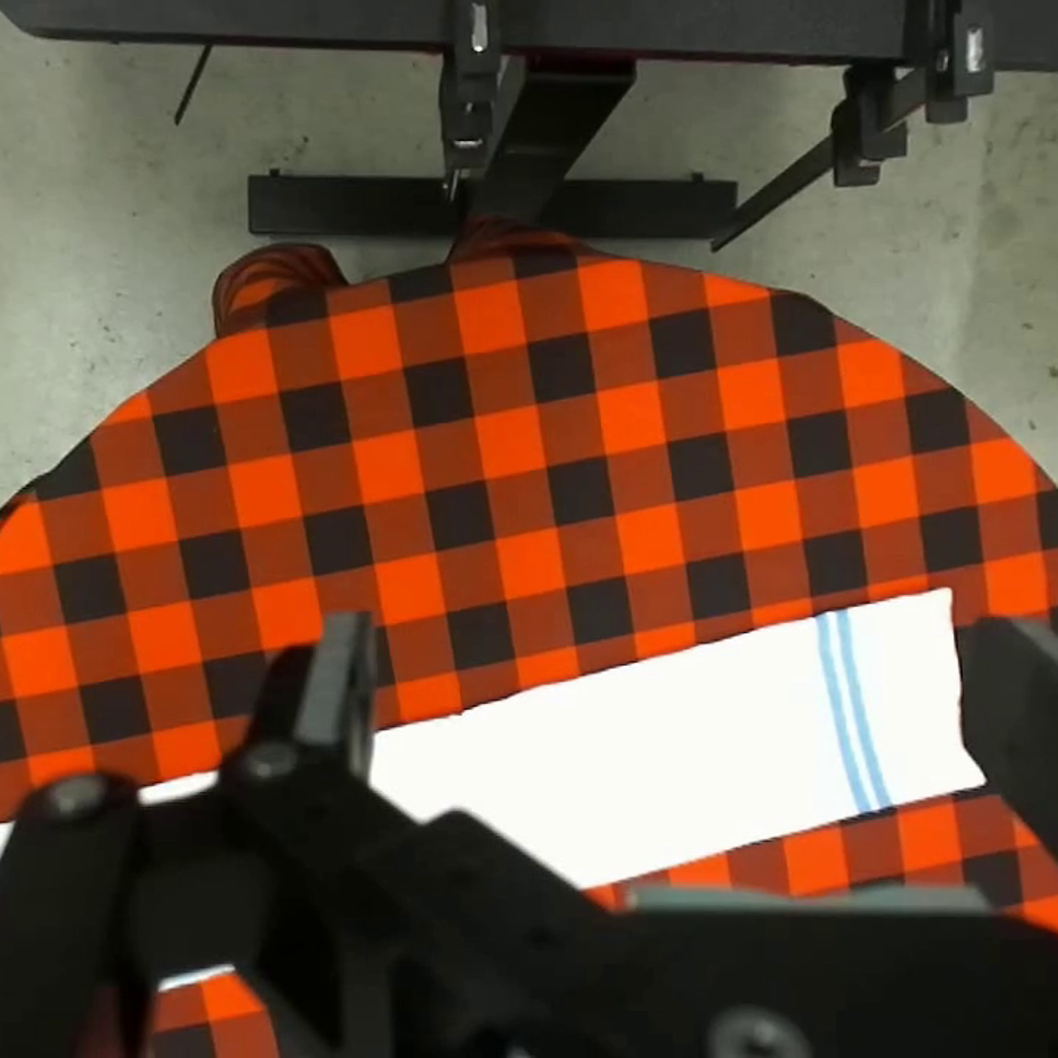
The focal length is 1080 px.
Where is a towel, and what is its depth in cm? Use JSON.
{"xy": [681, 736], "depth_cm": 73.2}
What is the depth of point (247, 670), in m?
0.728
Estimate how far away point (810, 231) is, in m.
1.502
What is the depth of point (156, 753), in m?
0.731
